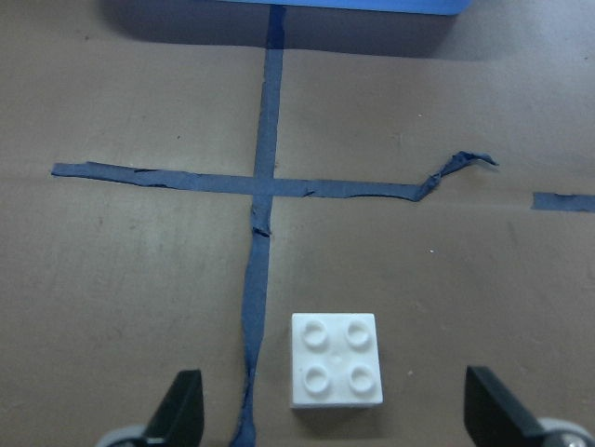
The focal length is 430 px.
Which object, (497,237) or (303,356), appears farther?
(497,237)

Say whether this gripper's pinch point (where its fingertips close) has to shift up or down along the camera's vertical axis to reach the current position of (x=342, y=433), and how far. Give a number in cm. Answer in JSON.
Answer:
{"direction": "down", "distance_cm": 2.3}

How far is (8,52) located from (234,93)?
133 millimetres

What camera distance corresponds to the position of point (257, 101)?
9.35 inches

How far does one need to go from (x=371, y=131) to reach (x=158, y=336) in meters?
0.147

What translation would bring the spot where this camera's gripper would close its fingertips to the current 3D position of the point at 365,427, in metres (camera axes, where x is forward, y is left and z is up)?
(0.006, -0.014, -0.021)

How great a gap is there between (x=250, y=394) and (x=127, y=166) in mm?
124

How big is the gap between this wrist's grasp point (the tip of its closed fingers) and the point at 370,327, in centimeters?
2.4

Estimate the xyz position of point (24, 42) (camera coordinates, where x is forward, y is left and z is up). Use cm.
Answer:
(24.9, 16.0, 10.5)

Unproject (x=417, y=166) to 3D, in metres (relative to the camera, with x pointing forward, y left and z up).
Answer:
(0.224, -0.061, 0.030)

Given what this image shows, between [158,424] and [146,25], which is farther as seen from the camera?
[146,25]

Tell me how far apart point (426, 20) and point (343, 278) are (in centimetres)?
18.4

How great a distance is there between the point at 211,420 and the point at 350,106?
170 millimetres

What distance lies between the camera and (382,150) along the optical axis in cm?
22.7

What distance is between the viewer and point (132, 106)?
231 mm

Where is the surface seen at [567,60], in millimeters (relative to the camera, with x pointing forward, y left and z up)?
(267, -167, 102)

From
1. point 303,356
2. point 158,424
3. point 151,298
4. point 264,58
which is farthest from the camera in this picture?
point 264,58

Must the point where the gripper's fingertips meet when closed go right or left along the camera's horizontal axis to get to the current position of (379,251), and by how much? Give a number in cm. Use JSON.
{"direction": "right", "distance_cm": 2.5}

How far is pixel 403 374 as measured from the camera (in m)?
0.176

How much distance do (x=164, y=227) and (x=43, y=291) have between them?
56 mm

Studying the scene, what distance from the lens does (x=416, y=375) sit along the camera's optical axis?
0.176 metres

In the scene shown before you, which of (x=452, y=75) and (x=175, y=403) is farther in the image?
(x=452, y=75)

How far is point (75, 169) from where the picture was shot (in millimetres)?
212

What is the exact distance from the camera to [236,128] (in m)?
0.228

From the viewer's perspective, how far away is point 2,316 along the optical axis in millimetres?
178

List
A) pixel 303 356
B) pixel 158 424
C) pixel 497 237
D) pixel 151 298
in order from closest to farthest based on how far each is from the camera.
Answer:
1. pixel 158 424
2. pixel 303 356
3. pixel 151 298
4. pixel 497 237

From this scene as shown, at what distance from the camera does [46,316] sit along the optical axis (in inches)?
7.04
